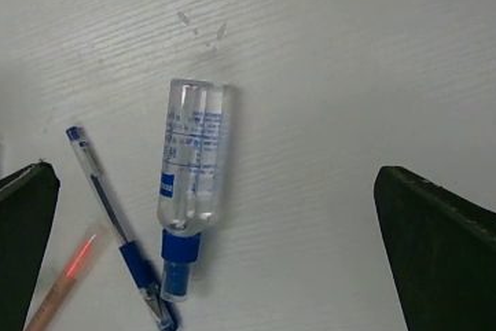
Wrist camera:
[request] If the hand keeps moving straight where it points, how far until the fingertips are level with the orange pen located at (89, 246)?
[reply] 8.0 cm or so.
[request] How far are the fingers' ends from the blue pen located at (142, 271)?
[reply] Around 21.6 cm to the blue pen located at (142, 271).
[request] Figure out whether the orange pen located at (89, 246) lies left or right of the hand.
[reply] The orange pen located at (89, 246)? left.
